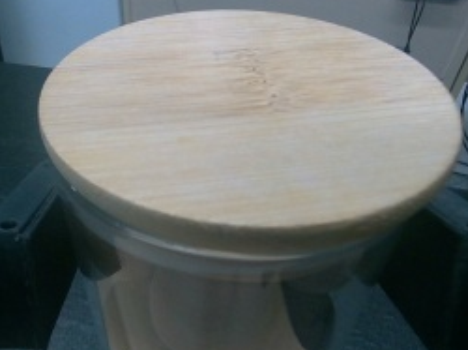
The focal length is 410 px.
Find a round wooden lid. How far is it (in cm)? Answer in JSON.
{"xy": [251, 130], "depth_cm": 6.6}
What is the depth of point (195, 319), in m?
0.064
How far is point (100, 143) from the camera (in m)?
0.063
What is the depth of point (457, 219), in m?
0.071
